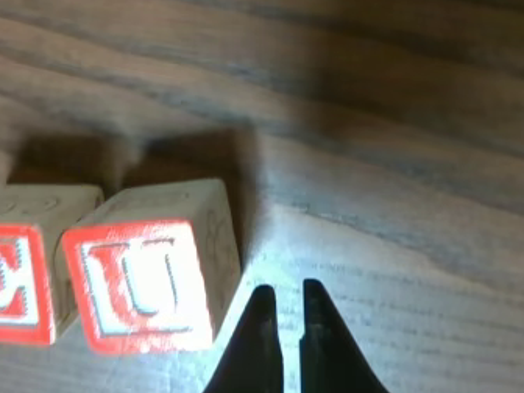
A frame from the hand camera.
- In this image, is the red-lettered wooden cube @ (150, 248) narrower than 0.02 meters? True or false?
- false
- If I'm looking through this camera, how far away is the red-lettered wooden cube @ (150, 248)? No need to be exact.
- Estimated at 11 centimeters.
